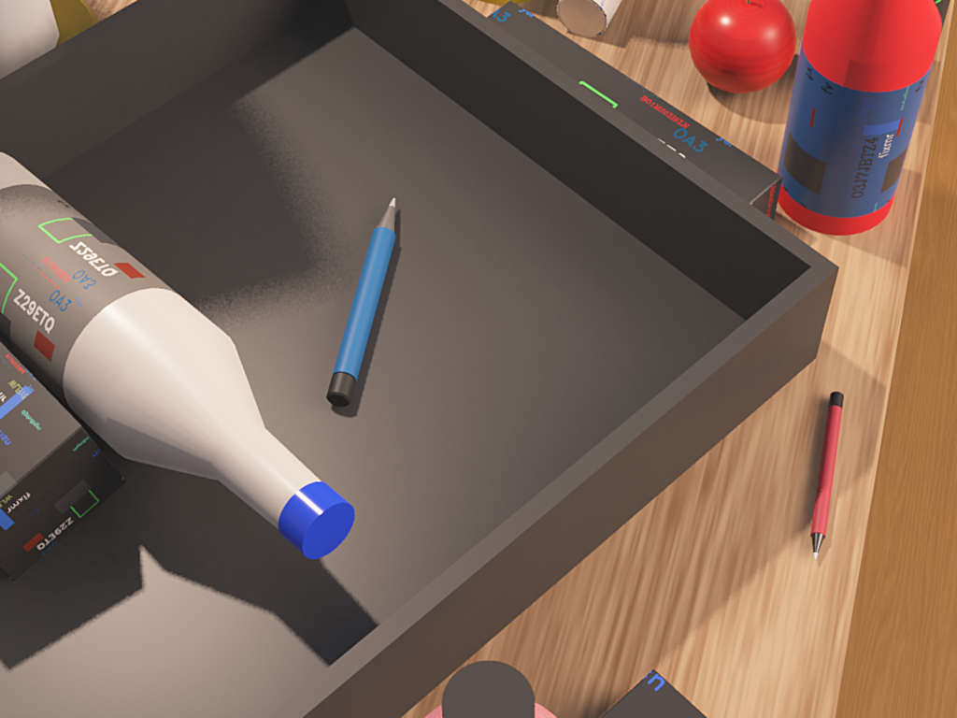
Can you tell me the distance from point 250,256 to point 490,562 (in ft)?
0.908

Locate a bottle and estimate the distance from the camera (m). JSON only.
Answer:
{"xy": [144, 364], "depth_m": 0.739}

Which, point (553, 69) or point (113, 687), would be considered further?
point (553, 69)

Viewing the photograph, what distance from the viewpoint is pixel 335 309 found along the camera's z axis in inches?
34.34

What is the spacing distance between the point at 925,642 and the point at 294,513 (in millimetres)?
911

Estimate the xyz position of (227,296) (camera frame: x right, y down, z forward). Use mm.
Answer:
(-136, -34, 879)

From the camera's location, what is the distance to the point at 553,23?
1.008m

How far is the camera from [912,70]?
807 mm

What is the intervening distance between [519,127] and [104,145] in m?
0.244

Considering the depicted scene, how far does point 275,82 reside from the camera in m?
0.977

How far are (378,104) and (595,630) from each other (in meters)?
0.365

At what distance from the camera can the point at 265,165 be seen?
93.6 cm

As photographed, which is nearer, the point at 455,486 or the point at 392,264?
the point at 455,486

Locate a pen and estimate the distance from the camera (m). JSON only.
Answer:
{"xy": [826, 470], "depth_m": 0.802}

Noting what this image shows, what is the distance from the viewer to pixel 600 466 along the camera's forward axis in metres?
0.725

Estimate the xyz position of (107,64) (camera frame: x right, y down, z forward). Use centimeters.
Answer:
(-21.0, -16.6, 91.6)

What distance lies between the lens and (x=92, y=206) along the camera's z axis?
92.0cm

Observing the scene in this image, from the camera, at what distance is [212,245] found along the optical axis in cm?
90.1

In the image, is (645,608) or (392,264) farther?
(392,264)
